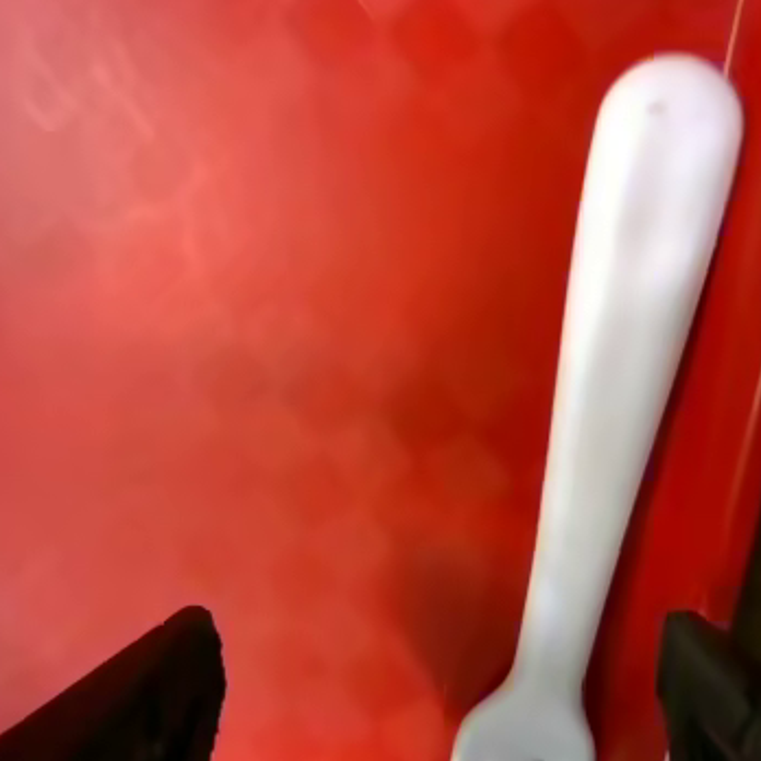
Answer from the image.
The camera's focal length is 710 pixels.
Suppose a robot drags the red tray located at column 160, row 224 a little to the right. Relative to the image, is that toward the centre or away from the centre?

toward the centre

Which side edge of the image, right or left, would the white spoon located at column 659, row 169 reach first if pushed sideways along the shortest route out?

right

